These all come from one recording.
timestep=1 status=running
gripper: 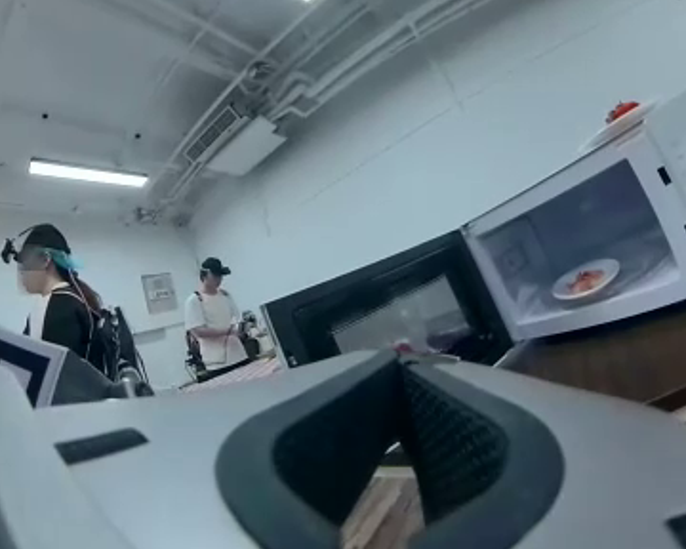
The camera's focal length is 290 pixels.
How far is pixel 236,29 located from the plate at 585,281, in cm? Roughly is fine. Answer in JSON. {"estimate_cm": 286}
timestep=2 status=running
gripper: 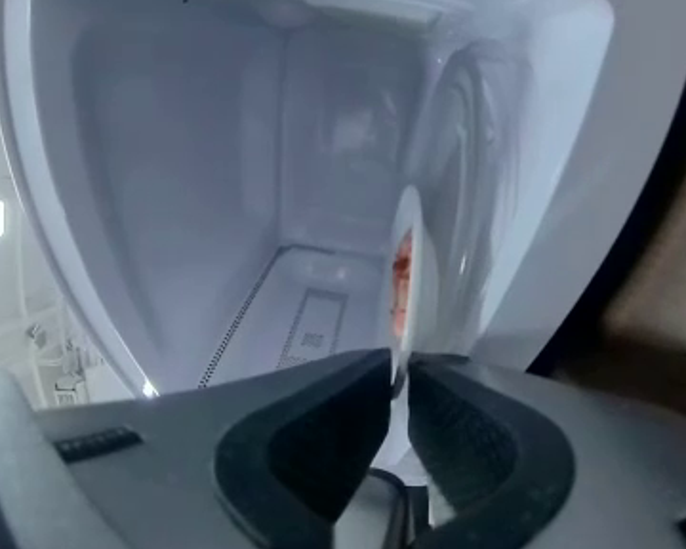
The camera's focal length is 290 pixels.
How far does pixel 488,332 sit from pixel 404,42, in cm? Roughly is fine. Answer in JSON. {"estimate_cm": 27}
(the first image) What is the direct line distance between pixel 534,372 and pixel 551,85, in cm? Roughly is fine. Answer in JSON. {"estimate_cm": 236}
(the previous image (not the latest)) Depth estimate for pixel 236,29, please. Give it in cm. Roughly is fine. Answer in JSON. {"estimate_cm": 187}
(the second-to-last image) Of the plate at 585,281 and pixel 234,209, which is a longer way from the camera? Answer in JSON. {"estimate": "pixel 234,209"}
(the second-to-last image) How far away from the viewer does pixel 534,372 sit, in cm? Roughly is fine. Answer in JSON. {"estimate_cm": 35}
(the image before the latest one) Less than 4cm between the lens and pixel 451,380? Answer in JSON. {"estimate": false}
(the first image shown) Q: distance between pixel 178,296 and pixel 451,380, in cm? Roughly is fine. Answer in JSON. {"estimate_cm": 459}
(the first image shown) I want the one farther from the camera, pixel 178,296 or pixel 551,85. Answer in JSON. {"estimate": "pixel 178,296"}
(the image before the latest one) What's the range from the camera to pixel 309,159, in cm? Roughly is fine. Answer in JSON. {"estimate_cm": 288}
